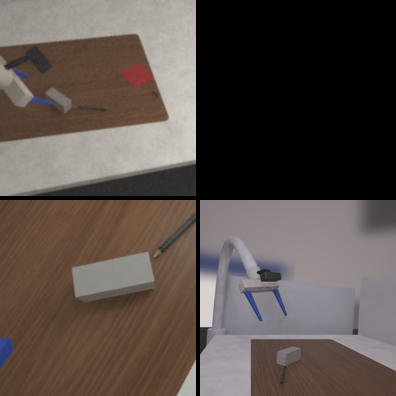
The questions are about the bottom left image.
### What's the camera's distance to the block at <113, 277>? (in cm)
22.6 centimetres.

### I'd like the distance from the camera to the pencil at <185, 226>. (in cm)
24.2 centimetres.

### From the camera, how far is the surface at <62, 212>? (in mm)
295 millimetres.

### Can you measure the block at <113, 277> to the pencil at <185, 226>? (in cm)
10.8 centimetres.

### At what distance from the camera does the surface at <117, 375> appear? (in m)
0.246 metres.

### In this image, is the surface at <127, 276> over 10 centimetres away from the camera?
Yes.

